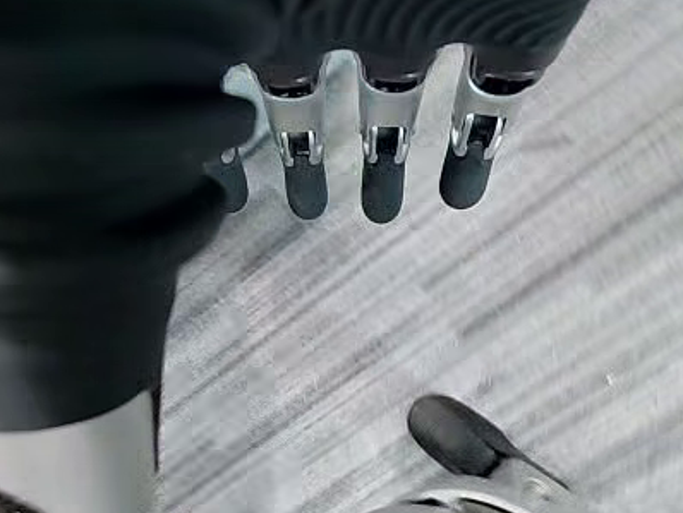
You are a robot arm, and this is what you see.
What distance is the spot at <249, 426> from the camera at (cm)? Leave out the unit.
61.3
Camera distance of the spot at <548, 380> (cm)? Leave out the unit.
54.5
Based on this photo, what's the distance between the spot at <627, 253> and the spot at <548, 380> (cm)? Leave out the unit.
14.8
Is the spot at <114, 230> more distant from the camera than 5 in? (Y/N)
N
